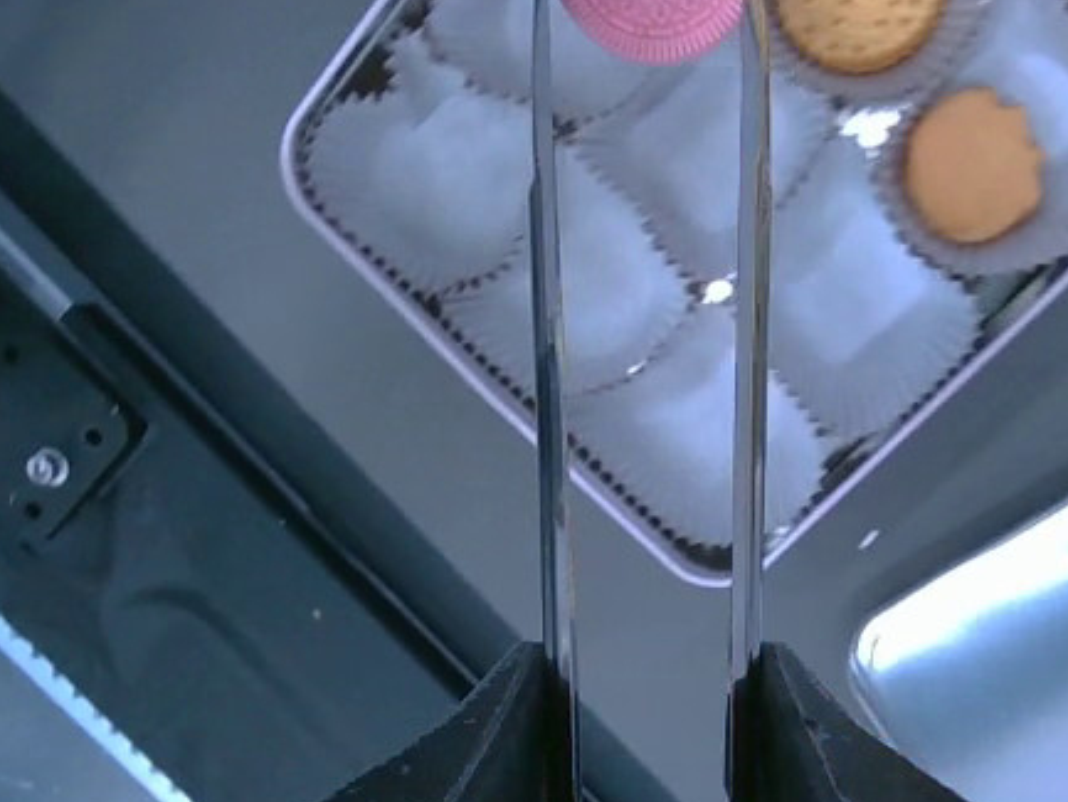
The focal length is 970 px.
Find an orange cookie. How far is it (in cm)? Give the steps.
Pixel: (973, 161)
Edges: (944, 100), (999, 235)
Size in pixels = sqrt((999 - 944)^2 + (235 - 100)^2) = 146 px
Physical size: about 4.0 cm
Depth = focal length * physical size / size in pixels = 970 * 4.0 / 146 = 26.6 cm
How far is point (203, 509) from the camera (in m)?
0.355
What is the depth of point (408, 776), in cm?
9.2
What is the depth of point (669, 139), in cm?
27.3
